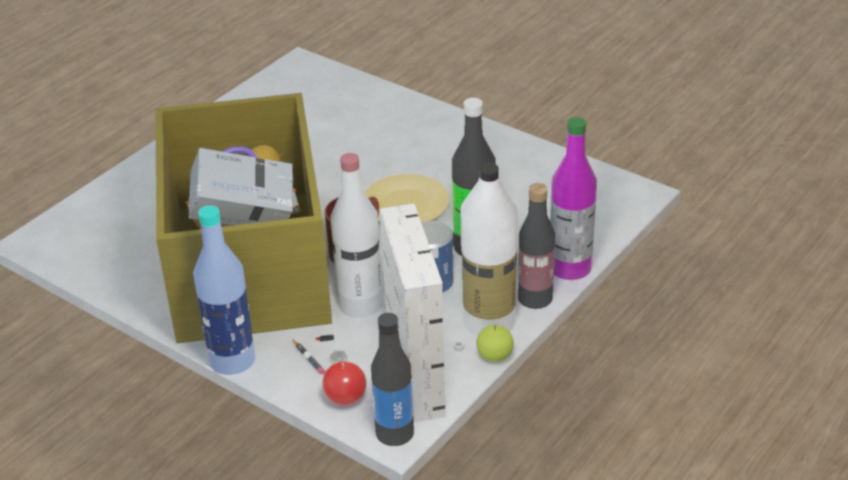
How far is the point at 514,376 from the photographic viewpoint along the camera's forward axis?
3138 millimetres

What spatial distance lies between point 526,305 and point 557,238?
0.411 ft

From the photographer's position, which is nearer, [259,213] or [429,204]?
[259,213]

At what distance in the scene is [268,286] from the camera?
2.232 meters

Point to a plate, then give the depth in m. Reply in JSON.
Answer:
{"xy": [411, 192], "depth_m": 2.579}

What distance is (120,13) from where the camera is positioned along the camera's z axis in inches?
178.08

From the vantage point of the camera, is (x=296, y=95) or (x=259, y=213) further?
(x=296, y=95)

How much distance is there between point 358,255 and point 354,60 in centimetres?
210.1

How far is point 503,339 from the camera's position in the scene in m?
2.187

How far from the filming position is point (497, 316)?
2.237m

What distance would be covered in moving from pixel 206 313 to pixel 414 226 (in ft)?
1.181

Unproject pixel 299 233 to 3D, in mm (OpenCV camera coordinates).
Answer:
(-197, -10, 2176)

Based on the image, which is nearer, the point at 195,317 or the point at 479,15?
the point at 195,317

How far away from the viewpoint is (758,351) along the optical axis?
10.427 feet

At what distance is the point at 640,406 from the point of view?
120.16 inches

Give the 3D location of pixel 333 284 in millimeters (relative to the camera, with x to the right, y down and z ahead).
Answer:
(-157, 77, 2383)

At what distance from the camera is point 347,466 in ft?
9.643

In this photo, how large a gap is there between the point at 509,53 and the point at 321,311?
213.1 centimetres

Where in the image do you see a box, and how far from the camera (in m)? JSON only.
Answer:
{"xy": [415, 305], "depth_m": 1.973}
